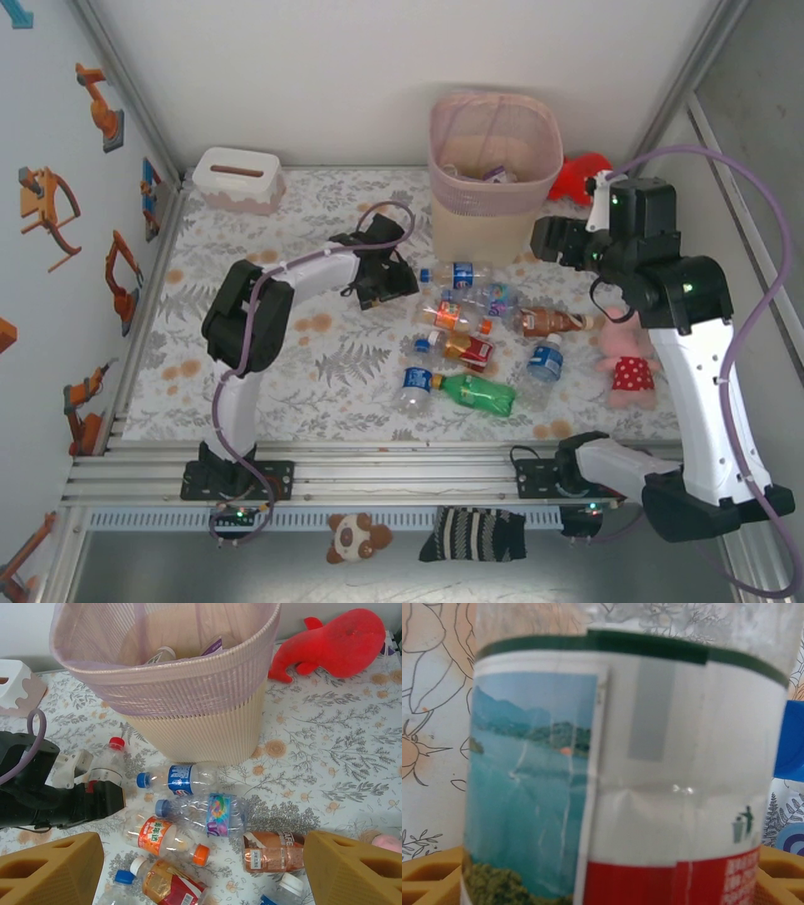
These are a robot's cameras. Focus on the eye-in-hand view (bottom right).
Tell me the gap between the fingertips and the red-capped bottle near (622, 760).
5.8 centimeters.
